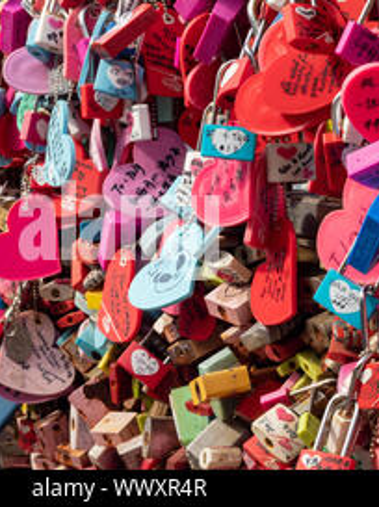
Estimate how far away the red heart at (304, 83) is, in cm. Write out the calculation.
Edges: (260, 70), (347, 70)
Physical size ≈ 7.5 cm
Size in pixels = 347 - 260 = 87 px
Focal length ≈ 900 px
Distance from the camera = focal length × physical size / size in pixels = 900 × 7.5 / 87 = 77.6 cm
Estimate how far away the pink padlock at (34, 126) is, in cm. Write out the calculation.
Edges: (34, 110), (34, 146)
Physical size ≈ 4.6 cm
Size in pixels = 146 - 110 = 36 px
Distance from the camera = focal length × physical size / size in pixels = 900 × 4.6 / 36 = 115.0 cm
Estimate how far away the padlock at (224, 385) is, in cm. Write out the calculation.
Edges: (190, 392), (250, 376)
Physical size ≈ 6.3 cm
Size in pixels = √((250 - 190)² + (392 - 376)²) = 62 px
Distance from the camera = focal length × physical size / size in pixels = 900 × 6.3 / 62 = 91.5 cm
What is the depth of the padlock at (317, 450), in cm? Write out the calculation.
Edges: (336, 394), (336, 470)
Physical size ≈ 6.4 cm
Size in pixels = 470 - 394 = 76 px
Distance from the camera = focal length × physical size / size in pixels = 900 × 6.4 / 76 = 75.8 cm
